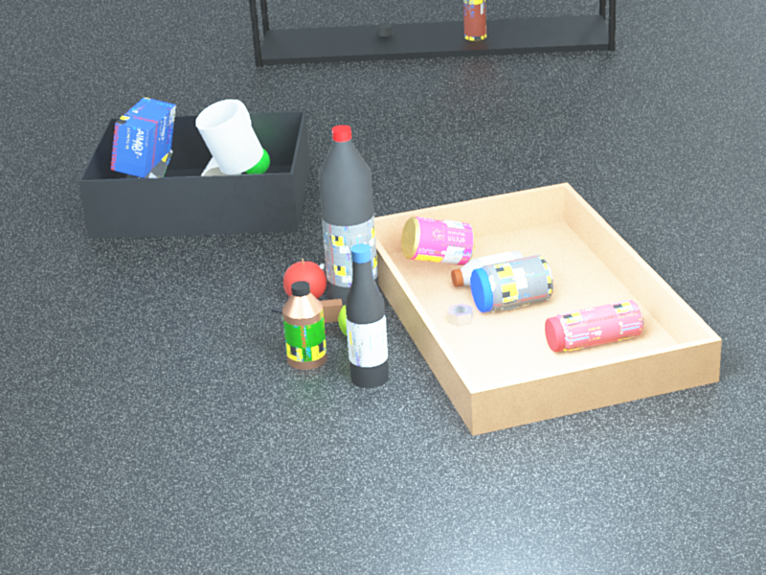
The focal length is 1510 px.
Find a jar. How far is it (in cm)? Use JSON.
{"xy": [594, 326], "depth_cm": 237.4}
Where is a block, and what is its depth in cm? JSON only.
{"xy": [331, 310], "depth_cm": 251.8}
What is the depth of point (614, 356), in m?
2.379
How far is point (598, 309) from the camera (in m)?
2.392
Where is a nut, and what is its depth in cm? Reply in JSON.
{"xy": [460, 314], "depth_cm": 248.1}
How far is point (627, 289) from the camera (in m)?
2.563
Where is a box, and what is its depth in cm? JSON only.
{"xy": [143, 137], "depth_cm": 282.1}
